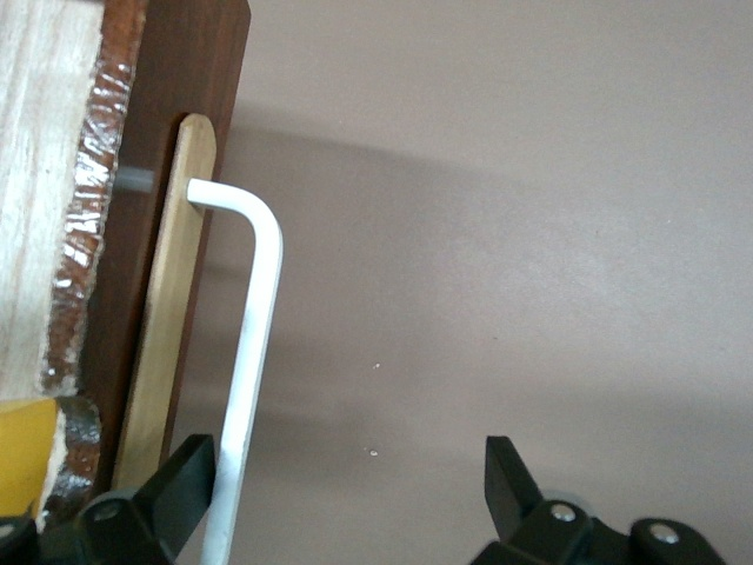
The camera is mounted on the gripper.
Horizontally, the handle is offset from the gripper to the left.
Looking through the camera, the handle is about 14.3 cm away.
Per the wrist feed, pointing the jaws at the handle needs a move up.
